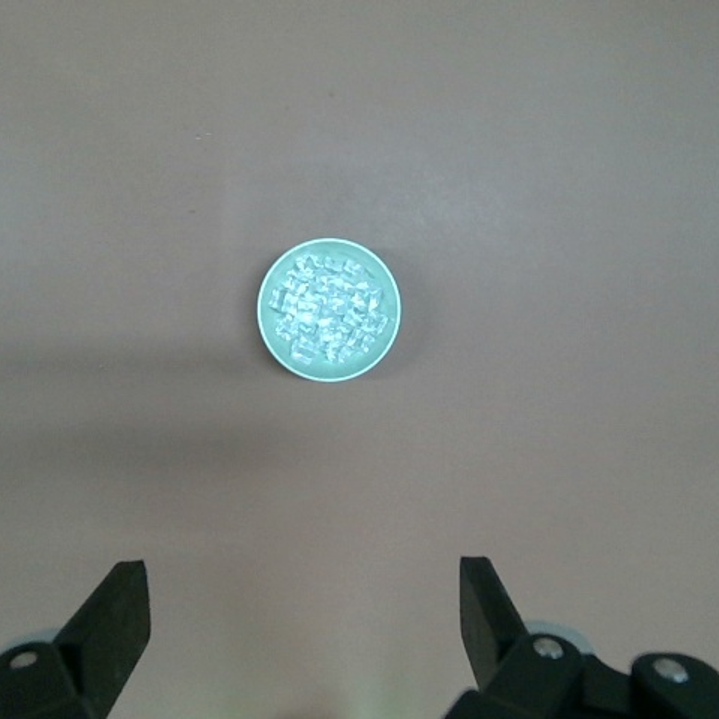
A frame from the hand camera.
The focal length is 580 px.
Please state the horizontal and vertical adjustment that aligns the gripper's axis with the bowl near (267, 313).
Left: 5.7 centimeters and up: 6.0 centimeters.
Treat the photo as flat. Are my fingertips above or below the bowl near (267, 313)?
Below.
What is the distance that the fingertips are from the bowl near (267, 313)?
41.6 centimeters.
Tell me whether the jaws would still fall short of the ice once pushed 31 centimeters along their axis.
Yes.
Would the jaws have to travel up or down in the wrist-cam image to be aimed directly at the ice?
Up.
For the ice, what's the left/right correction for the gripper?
Right: 0.5 centimeters.
